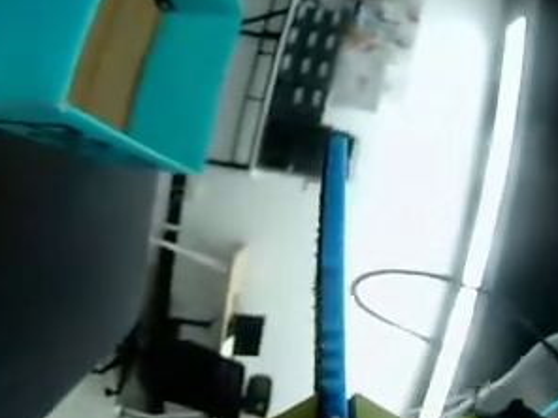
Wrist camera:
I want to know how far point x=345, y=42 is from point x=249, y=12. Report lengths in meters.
It comes to 0.897 meters.
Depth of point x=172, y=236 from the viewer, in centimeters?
312.3 centimeters or so.
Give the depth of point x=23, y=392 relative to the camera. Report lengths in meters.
0.405 meters.
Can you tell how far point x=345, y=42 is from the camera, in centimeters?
Approximately 274.1 centimeters.
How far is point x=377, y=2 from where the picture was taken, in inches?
116.6 inches, roughly.
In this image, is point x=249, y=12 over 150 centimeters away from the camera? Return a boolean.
true
